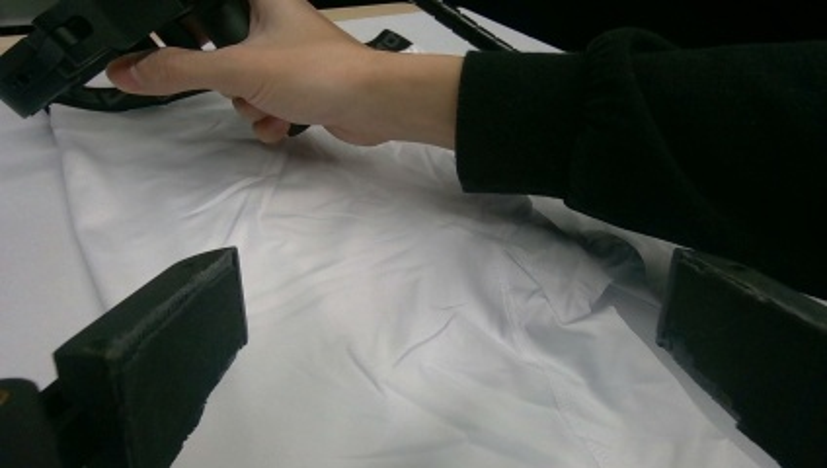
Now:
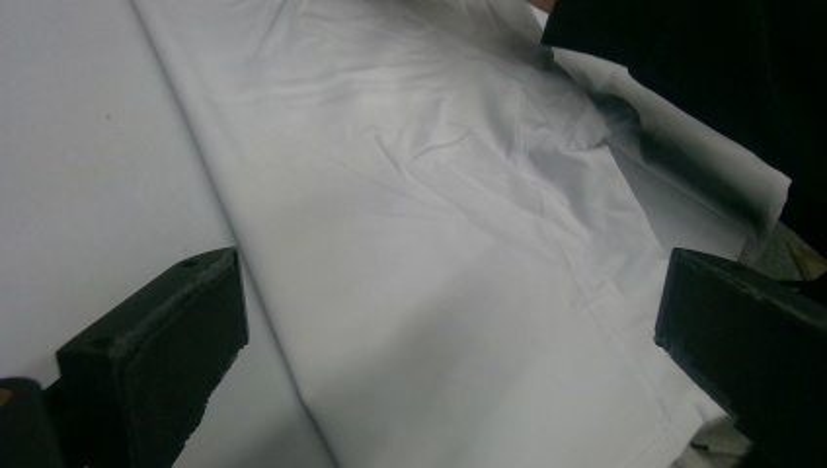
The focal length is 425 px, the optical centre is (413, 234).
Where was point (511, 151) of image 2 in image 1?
[506, 328]
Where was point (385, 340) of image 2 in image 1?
out of view
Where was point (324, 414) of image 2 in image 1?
out of view
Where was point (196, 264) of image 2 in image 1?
on the gripper
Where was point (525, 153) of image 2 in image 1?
[521, 328]
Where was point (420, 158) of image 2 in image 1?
[401, 365]
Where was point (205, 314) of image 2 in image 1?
on the gripper
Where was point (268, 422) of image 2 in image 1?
out of view
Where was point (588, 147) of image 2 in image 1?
[590, 308]
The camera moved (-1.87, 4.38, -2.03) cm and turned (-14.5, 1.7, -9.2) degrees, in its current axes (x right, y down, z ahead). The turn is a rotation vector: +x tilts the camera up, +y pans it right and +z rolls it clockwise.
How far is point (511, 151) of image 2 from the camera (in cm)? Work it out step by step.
In image 1: (506, 328)
Lens distortion: small
Without the rotation = (506, 328) rotated by (14.5, -1.7, 9.2) degrees = (483, 231)
Parallax in y = 231 − 151 = 80 px
Pixels from centre = 231 − 234 = -3 px
Depth = (focal length × move down − pixels from centre × move ahead) / parallax = (425 × 4.38 − (-3) × (-2.03)) / 80 = (1861.5 − 6.09) / 80 = 1855.41 / 80 = 23.2 cm
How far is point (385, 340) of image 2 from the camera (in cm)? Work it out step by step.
In image 1: out of view, so can't triangulate
Estimated depth ≈ 15.5 cm
